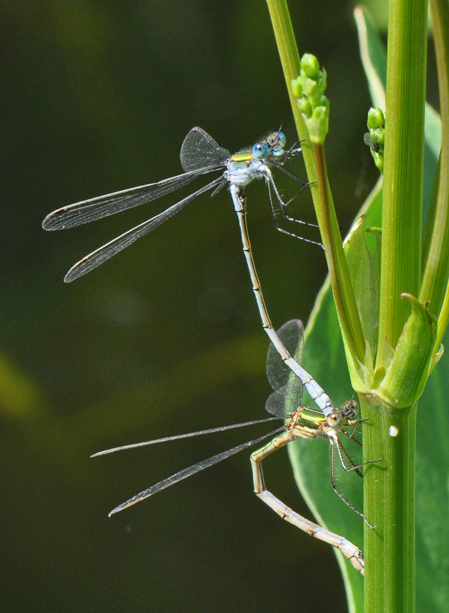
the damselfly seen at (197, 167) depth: 11.2 cm
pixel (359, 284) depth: 8.8 cm
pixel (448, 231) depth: 8.0 cm
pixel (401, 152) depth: 7.9 cm
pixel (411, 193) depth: 7.9 cm
